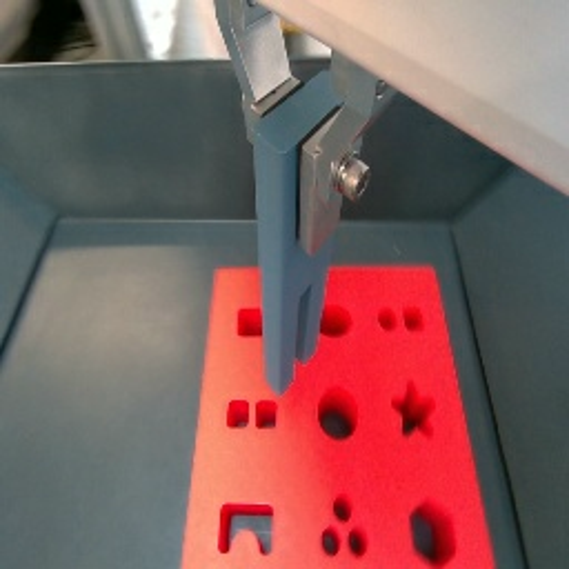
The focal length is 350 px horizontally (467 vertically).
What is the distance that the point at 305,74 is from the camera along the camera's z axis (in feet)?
1.20

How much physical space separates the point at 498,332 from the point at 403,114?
0.20 m

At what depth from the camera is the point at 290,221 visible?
13.2cm

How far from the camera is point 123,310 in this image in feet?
1.34

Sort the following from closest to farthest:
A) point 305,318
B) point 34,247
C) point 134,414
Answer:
point 305,318 < point 134,414 < point 34,247

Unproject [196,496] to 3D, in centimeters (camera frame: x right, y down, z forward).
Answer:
(-6.5, 12.7, 27.5)

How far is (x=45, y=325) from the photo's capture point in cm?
40.4

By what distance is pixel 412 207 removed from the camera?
0.43m

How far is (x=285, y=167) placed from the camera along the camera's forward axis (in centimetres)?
11.4

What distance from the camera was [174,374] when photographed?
37.3 cm

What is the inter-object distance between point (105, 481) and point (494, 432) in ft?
1.24

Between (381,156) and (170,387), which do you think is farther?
(381,156)

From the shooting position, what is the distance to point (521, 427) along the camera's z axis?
0.31 m

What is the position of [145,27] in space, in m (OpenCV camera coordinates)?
(-0.161, -0.234, 0.418)

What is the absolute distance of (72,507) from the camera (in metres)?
0.32

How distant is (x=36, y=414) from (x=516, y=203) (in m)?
0.53

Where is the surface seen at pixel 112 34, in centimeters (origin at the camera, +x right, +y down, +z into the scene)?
(-19.0, -21.5, 39.4)

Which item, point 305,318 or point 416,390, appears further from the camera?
point 416,390

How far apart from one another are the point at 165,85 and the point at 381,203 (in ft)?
0.89

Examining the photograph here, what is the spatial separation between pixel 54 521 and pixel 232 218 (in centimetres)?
30.8

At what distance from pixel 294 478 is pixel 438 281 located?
0.25 meters

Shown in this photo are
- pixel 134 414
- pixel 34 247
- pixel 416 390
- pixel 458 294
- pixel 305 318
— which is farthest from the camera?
pixel 34 247

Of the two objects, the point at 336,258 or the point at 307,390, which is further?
the point at 336,258
